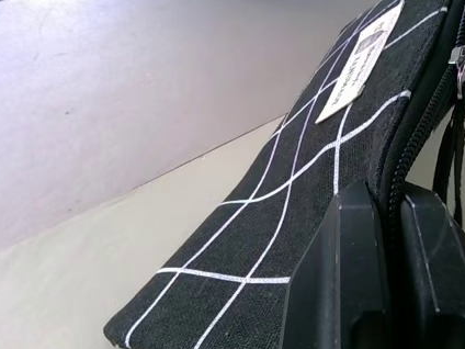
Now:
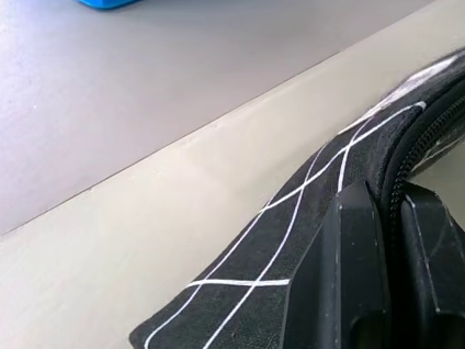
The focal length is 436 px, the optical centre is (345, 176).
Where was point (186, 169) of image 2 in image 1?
hidden
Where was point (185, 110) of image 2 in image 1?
[285, 88]
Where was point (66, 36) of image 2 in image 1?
[173, 11]
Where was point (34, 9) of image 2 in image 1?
out of view
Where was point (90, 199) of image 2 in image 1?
[199, 166]
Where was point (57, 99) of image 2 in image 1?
[167, 69]
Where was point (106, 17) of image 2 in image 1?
out of view
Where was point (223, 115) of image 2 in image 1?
hidden
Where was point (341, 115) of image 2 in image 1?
hidden
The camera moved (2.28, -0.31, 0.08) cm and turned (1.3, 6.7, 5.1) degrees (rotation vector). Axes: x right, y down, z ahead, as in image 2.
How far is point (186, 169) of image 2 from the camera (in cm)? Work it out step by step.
Same point in image 1: hidden, so can't triangulate
Depth ≈ 21.3 cm
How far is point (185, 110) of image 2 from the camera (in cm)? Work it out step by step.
Same point in image 1: (285, 88)
Lens distortion: small
Corrected for the turn = (285, 88) rotated by (-1.3, -6.7, -5.1) degrees = (225, 104)
Shift in x = 225 - 185 = 40 px
Pixels from centre = 225 - 345 = -120 px
Depth = (focal length * move right - pixels from centre * move ahead) / shift = (436 * 2.28 - (-120) * 0.08) / 40 = (994.08 - (-9.6)) / 40 = 1003.68 / 40 = 25.1 cm
